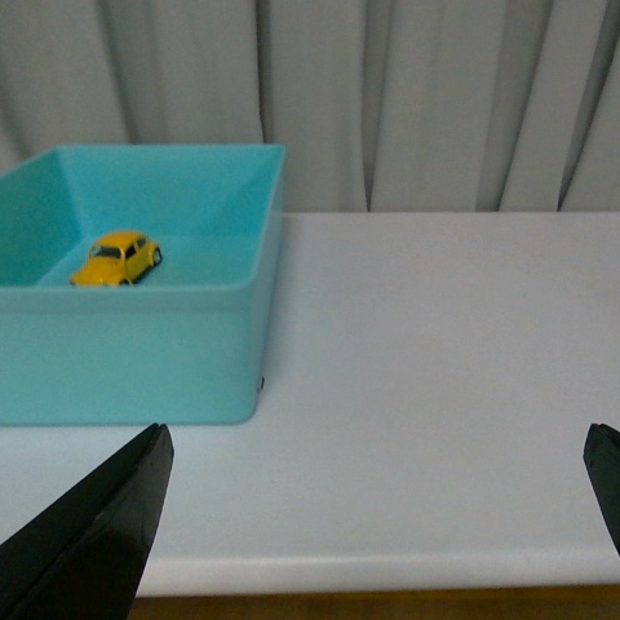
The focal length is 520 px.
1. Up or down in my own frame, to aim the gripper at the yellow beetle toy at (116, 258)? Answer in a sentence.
Move the gripper down.
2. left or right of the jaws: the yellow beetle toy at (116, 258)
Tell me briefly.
Going by the photo, left.
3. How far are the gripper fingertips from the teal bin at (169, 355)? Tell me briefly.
Something like 22.2 centimetres.
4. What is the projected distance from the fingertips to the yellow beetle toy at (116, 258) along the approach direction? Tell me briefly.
The yellow beetle toy at (116, 258): 36.8 centimetres.
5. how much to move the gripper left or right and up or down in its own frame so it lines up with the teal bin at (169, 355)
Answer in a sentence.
You'd move 9.8 centimetres left and 10.0 centimetres down.
